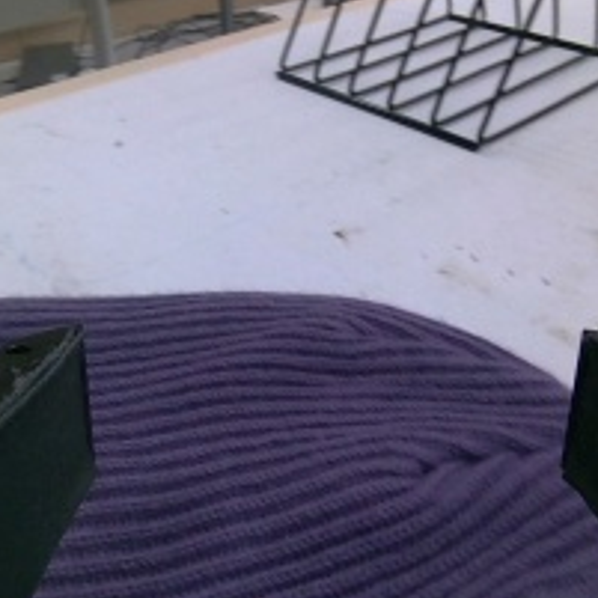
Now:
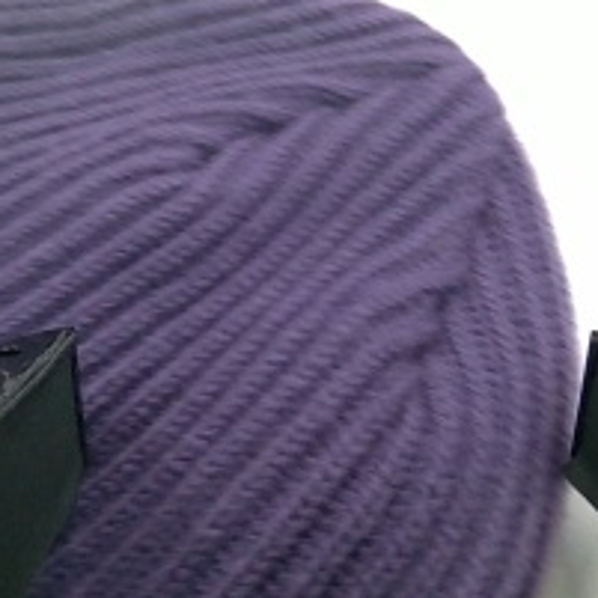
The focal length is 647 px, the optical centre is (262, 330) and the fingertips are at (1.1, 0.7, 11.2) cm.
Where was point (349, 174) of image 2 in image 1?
[525, 505]
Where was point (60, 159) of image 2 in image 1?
[326, 448]
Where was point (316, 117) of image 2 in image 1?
[505, 458]
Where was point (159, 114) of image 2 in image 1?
[395, 432]
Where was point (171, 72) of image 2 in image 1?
[403, 401]
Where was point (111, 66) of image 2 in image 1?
[363, 389]
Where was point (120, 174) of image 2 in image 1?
[367, 469]
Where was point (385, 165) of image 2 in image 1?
[551, 504]
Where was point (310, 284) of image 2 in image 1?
[488, 580]
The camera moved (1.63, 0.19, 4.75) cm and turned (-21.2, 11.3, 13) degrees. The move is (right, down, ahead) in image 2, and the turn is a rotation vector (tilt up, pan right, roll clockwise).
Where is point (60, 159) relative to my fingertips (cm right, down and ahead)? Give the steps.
Same point in image 1: (326, 448)
Lens distortion: small
Without the rotation = (326, 448) rotated by (21.2, -11.3, -13) degrees = (195, 204)
Disparity in x = 195 - 60 = 135 px
Pixels from centre = 195 - 262 = -67 px
Depth = (focal length * move right - pixels from centre * move ahead) / disparity = (647 * 1.63 - (-67) * 4.75) / 135 = (1054.61 - (-318.25)) / 135 = 1372.86 / 135 = 10.2 cm
Right of the camera = (x - centre x) * depth / focal length = (60 - 262) * 10.2 / 647 = -3.2 cm
Down from the camera = (y - centre y) * depth / focal length = (159 - 330) * 10.2 / 647 = -2.7 cm
From the fingertips = (right, down, depth) - fingertips = (-3.2, -2.7, 10.2) - (1.1, 0.7, 11.2) = (-4.3, -3.4, -1.0) cm
If I closed now, would that point be between the fingertips? no
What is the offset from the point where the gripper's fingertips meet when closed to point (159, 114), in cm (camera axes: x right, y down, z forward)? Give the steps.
Same point in image 1: (395, 432)
Lens distortion: small
Without the rotation = (395, 432) rotated by (21.2, -11.3, -13) degrees = (258, 173)
Disparity in x = 258 - 159 = 99 px
Pixels from centre = 258 - 262 = -4 px
Depth = (focal length * move right - pixels from centre * move ahead) / disparity = (647 * 1.63 - (-4) * 4.75) / 99 = (1054.61 - (-19)) / 99 = 1073.61 / 99 = 10.8 cm
Right of the camera = (x - centre x) * depth / focal length = (159 - 262) * 10.8 / 647 = -1.7 cm
Down from the camera = (y - centre y) * depth / focal length = (114 - 330) * 10.8 / 647 = -3.6 cm
From the fingertips = (right, down, depth) - fingertips = (-1.7, -3.6, 10.8) - (1.1, 0.7, 11.2) = (-2.8, -4.3, -0.4) cm
If I closed now, would that point be between the fingertips? no
